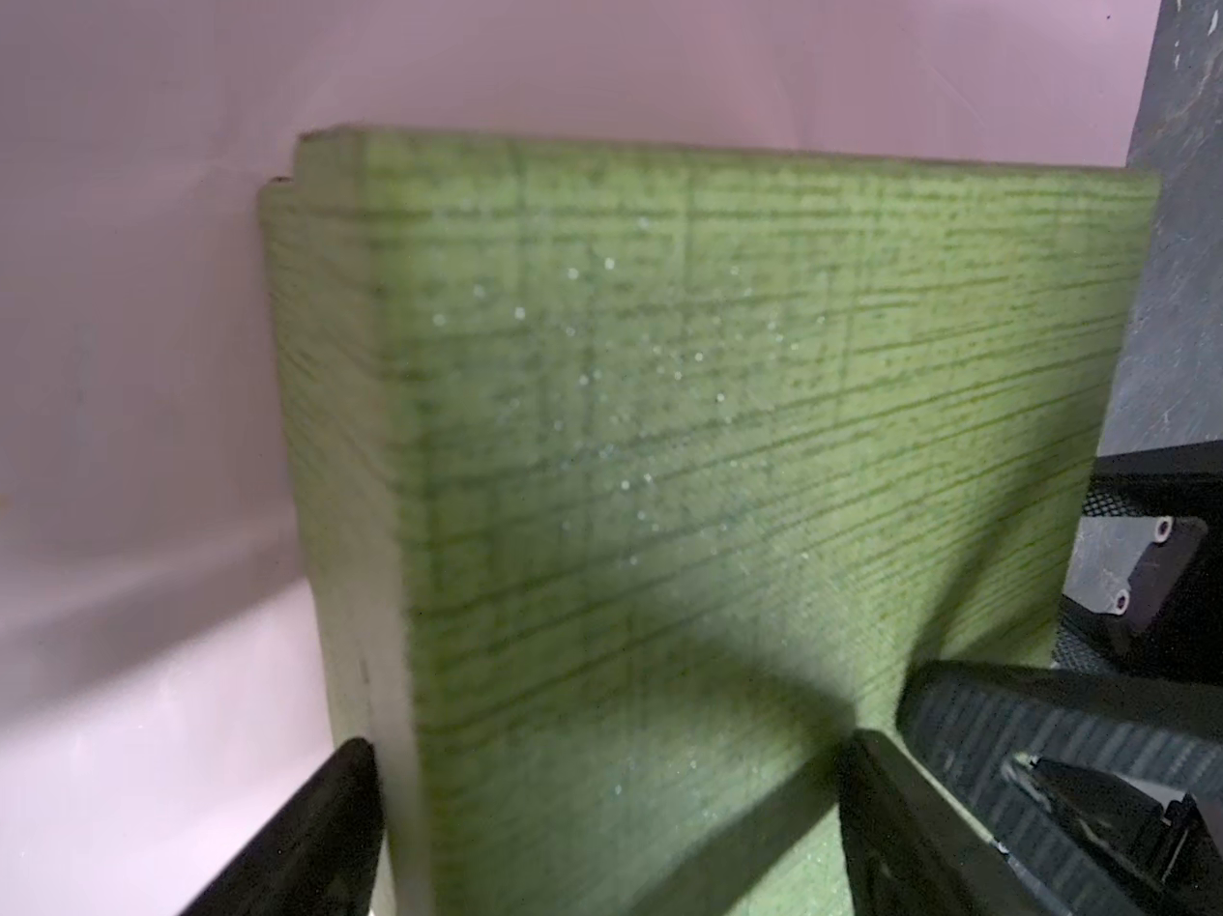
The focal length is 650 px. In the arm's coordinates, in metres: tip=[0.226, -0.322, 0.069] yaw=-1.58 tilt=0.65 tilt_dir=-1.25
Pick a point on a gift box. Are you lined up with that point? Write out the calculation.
Gift box: pixel (693, 461)
Going straight down, the gripper lands at: (609, 785)
Error right in the image ≈ -0.003 m
Error up in the image ≈ 0.052 m
Image right, in the arm's axes = (cos(yaw), sin(yaw)) = (cos(-1.58), sin(-1.58)) = (-0.009, -1.000)
Image up, in the arm's axes = (-sin(yaw), cos(yaw)) = (1.000, -0.009)
Move = error right × image right + error up × image up = -0.003 × (-0.009, -1.000) + 0.052 × (1.000, -0.009) = (0.052, 0.003) m
Goal = tip + move = (0.226, -0.322) + (0.052, 0.003) = (0.278, -0.319) m
Distance to move = √(0.052² + 0.003²) = 0.052 m
Lined up (within 0.02 m)? 0.052 ≥ 0.02, so no
